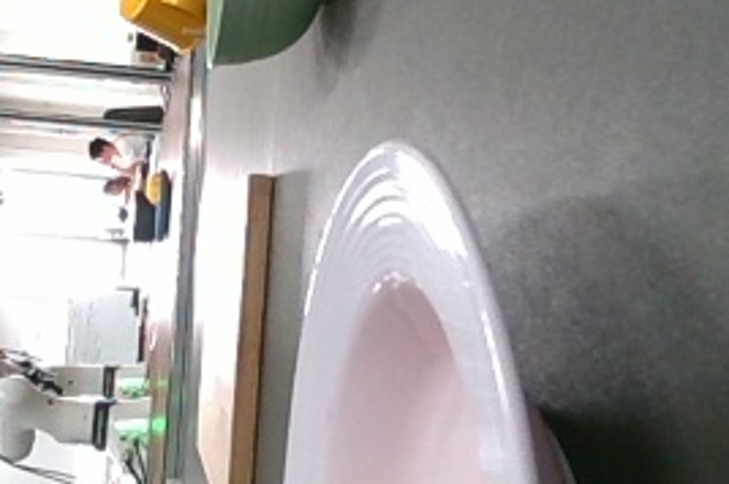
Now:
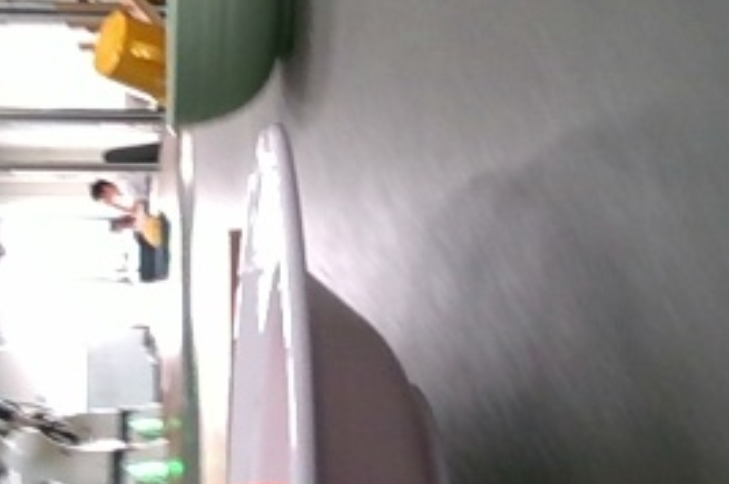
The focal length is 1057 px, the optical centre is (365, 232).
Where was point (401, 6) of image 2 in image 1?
out of view
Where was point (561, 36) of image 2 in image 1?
out of view
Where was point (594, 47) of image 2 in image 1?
out of view
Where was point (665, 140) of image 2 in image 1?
out of view
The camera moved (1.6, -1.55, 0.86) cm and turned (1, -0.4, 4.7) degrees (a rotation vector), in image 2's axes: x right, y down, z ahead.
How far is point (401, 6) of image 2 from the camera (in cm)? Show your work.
Same point in image 1: out of view, so can't triangulate
Depth by eye ≈ 29.7 cm
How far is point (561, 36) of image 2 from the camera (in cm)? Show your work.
Same point in image 1: out of view, so can't triangulate
Depth by eye ≈ 18.5 cm
